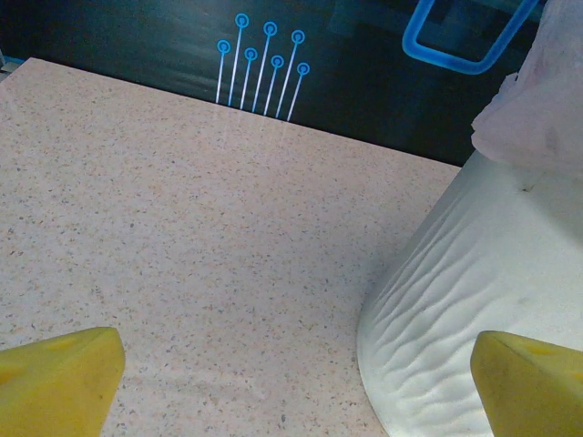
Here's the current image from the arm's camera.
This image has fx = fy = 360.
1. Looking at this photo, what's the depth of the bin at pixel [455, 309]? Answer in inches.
8.1 in
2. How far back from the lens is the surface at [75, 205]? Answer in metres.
0.360 m
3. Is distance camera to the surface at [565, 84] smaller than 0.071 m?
no
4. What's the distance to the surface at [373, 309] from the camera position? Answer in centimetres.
31.9 cm
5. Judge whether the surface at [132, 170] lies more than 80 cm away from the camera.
no
